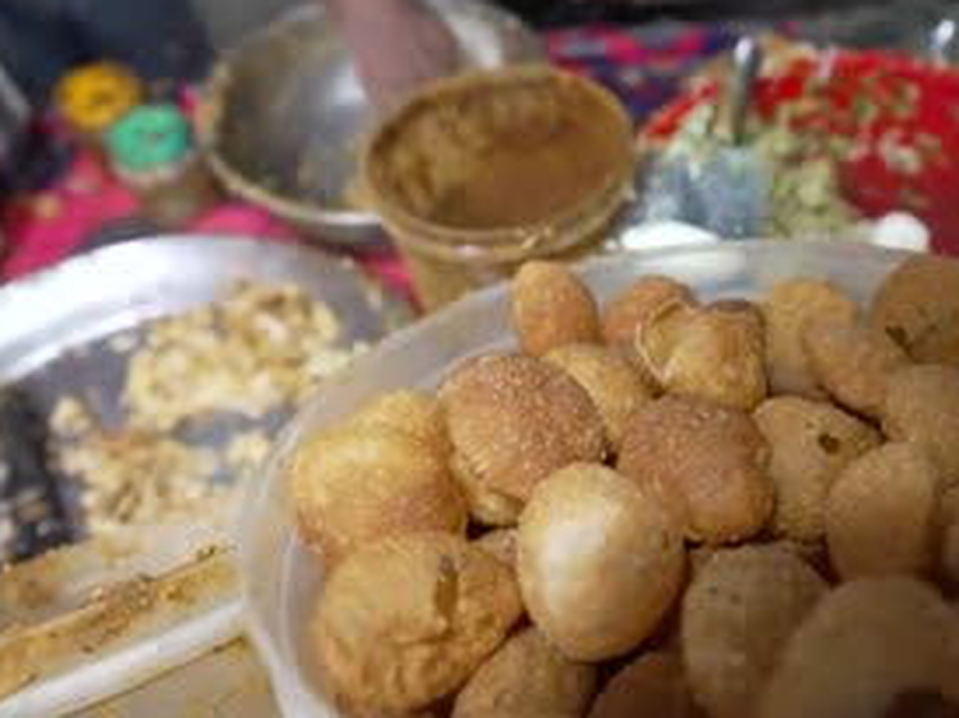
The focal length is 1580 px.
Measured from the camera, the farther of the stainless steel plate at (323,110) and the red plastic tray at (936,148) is the stainless steel plate.
